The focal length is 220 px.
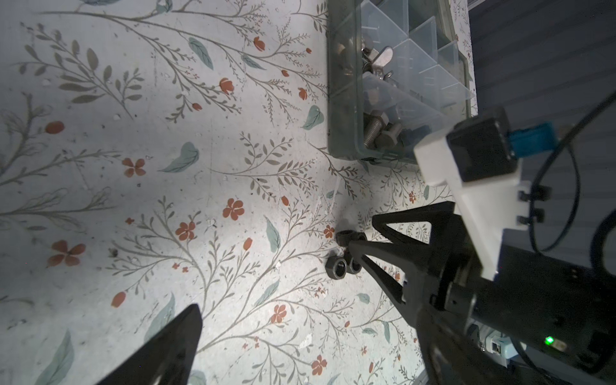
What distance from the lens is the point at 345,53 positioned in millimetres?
217

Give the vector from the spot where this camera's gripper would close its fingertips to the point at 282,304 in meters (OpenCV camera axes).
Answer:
(-0.022, 0.044, 0.101)

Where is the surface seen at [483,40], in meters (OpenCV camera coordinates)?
(0.469, -0.381, 0.578)

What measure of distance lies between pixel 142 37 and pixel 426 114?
295 mm

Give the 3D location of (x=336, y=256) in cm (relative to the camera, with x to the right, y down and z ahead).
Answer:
(3.0, 6.4, 23.2)

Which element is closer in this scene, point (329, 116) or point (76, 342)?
point (76, 342)

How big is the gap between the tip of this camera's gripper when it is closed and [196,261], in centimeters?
10.1

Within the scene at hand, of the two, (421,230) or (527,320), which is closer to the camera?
(527,320)

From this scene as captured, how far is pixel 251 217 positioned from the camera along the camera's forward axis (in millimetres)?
182

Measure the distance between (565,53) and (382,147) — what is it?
547mm

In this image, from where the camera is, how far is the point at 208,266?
160 mm

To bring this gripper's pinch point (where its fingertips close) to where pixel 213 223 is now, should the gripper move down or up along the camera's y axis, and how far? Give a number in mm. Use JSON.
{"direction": "up", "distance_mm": 29}

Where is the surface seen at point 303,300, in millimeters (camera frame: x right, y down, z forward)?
(-5, 97, 208)

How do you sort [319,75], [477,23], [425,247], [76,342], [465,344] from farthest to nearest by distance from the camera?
[477,23]
[319,75]
[425,247]
[76,342]
[465,344]

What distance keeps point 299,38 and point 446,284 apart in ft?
0.81

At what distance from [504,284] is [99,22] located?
0.30 metres

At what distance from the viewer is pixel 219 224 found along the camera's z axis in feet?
0.55

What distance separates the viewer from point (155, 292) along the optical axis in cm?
14.0

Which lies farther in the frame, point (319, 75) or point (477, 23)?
point (477, 23)

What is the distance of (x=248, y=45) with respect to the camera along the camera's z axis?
0.19 metres

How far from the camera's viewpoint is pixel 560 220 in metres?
0.49

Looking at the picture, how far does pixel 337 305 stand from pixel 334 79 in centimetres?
22.7

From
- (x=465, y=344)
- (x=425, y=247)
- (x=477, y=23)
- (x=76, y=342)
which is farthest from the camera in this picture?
(x=477, y=23)

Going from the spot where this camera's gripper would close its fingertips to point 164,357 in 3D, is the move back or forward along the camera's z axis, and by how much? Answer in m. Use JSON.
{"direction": "back", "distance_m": 0.023}

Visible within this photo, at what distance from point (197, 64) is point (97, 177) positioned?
0.321ft

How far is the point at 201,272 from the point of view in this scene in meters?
0.16

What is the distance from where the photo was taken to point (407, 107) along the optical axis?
0.852 ft
